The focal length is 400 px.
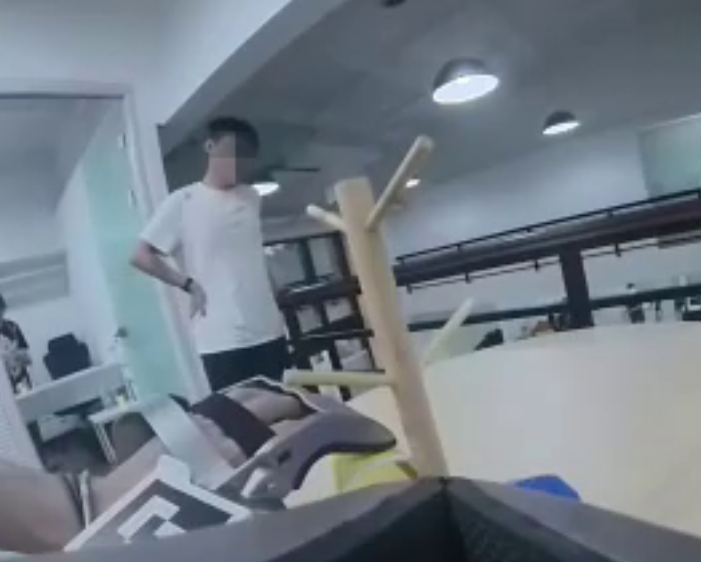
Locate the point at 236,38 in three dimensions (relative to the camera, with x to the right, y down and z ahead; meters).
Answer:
(-0.559, -1.091, 1.728)

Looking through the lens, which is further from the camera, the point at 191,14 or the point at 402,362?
the point at 191,14

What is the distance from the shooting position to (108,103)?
7.167 feet

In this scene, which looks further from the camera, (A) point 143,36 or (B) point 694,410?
(A) point 143,36

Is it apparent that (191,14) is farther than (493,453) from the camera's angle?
Yes

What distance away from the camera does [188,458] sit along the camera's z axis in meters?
0.23

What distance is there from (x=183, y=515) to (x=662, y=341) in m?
0.80

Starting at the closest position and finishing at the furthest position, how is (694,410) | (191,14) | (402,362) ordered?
(402,362), (694,410), (191,14)

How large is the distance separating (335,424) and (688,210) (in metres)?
1.01

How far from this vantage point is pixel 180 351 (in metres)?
2.26

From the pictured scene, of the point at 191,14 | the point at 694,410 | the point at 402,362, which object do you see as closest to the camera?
the point at 402,362

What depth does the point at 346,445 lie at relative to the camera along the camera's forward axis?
0.896 feet

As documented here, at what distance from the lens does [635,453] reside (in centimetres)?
36.3

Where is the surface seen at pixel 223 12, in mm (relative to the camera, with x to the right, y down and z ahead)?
(-670, -1286, 1794)

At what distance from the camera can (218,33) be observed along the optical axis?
6.018ft

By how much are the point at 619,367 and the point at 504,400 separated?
0.21 meters

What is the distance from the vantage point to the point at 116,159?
7.585 ft

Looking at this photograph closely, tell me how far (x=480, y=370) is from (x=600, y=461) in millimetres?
441

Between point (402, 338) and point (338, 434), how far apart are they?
0.285 feet

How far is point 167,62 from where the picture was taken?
2238 mm

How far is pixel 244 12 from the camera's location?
1673mm

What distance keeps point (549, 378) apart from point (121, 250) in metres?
2.57

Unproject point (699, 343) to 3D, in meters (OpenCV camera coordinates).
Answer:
(0.606, 0.116, 0.538)
